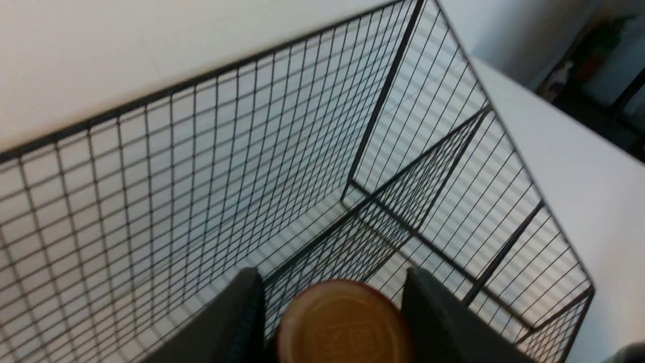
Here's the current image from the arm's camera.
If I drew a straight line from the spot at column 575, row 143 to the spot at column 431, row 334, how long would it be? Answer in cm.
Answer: Just about 86.4cm.
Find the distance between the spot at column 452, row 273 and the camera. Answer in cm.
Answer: Close to 54.9cm.
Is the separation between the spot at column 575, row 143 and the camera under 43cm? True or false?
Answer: False
